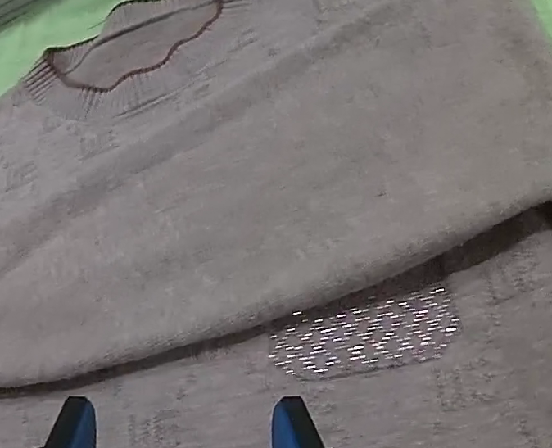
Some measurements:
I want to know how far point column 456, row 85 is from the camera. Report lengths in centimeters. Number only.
22.0
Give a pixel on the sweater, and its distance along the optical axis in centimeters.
column 269, row 248, 21.2 centimetres
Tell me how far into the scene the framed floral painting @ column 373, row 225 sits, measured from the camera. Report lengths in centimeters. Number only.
Not visible.
